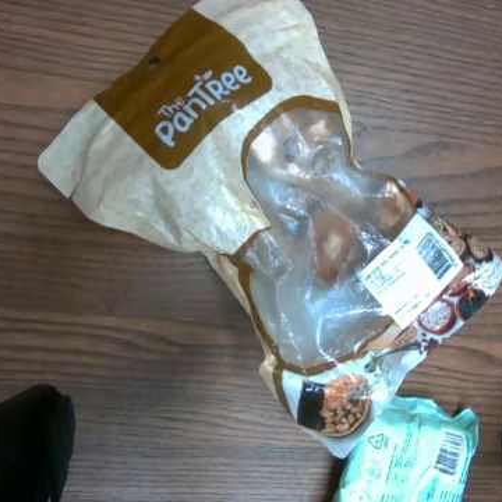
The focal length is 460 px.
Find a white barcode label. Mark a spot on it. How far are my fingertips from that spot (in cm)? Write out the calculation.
Where the fingertips would meet: at (279, 412), depth: about 9.5 cm
White barcode label: at (405, 278), depth: about 23.2 cm
Forward = object depth - fingertip depth = 23.2 - 9.5 = 13.7 cm
Right of the fingertips: about 6.3 cm
Down from the fingertips: about -2.0 cm
Total distance = sqrt(forward^2 + right^2 + down^2) = sqrt(13.7^2 + 6.3^2 + (-2.0)^2) = 15.2 cm
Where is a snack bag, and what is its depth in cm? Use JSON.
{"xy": [197, 159], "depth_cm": 19.9}
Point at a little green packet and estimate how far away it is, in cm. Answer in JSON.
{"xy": [412, 455], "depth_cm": 25.8}
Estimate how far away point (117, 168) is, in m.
0.206
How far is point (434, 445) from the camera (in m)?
0.261
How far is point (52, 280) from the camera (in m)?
0.238
